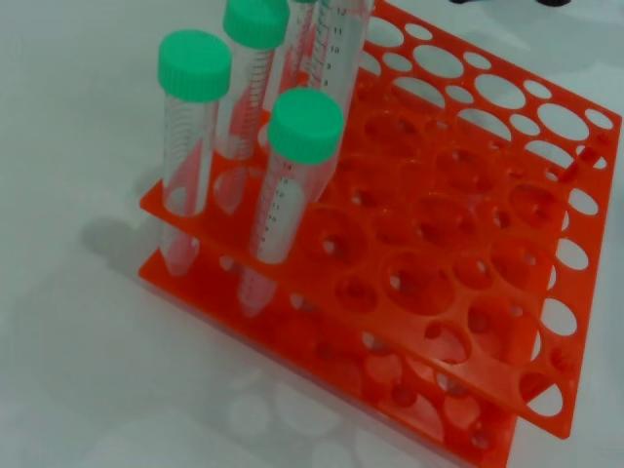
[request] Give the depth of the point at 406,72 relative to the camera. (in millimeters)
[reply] 306 millimeters.
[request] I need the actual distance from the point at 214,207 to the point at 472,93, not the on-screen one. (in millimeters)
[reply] 167 millimeters.
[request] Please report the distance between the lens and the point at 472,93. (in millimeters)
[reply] 309 millimeters.
